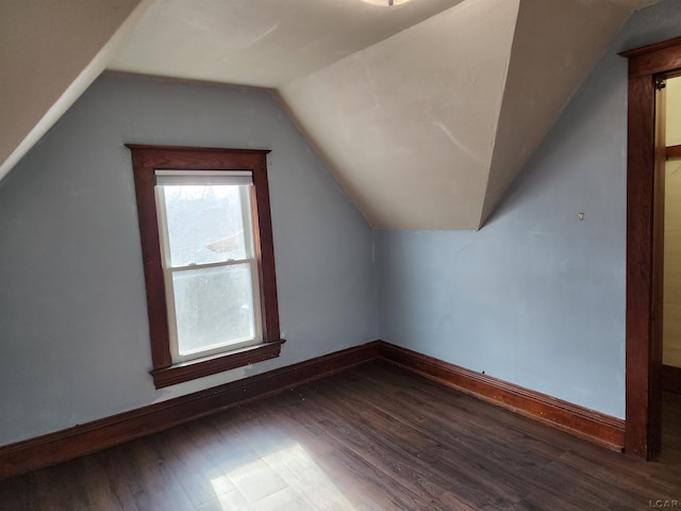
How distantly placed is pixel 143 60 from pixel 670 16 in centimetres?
266

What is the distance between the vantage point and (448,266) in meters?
3.31

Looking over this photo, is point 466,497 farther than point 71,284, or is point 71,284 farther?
point 71,284

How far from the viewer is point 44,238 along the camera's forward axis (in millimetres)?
2490

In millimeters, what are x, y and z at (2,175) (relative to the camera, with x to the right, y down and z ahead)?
(-1731, -412, 2244)

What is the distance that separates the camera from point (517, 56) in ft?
6.45

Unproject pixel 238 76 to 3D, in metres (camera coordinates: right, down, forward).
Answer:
(-0.65, -1.15, 2.81)

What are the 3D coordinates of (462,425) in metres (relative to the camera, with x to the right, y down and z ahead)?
(0.77, 1.07, 2.76)

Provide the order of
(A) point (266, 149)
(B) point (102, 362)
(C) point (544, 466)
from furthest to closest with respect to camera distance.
(A) point (266, 149)
(B) point (102, 362)
(C) point (544, 466)

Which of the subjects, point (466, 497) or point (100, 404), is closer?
point (466, 497)

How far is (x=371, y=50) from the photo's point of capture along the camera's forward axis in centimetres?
232

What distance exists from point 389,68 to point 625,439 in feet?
7.75

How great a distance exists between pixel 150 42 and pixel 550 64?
1.97 metres

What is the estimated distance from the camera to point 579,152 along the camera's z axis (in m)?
2.41

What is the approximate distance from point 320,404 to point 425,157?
1.87m

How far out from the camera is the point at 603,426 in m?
2.45

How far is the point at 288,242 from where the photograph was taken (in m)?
3.42

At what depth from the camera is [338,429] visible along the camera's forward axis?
2797mm

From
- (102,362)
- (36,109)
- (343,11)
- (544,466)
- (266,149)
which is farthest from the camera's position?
(266,149)

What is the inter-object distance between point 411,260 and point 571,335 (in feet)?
4.49

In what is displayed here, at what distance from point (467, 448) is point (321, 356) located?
1487mm

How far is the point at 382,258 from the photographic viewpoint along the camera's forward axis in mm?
3904
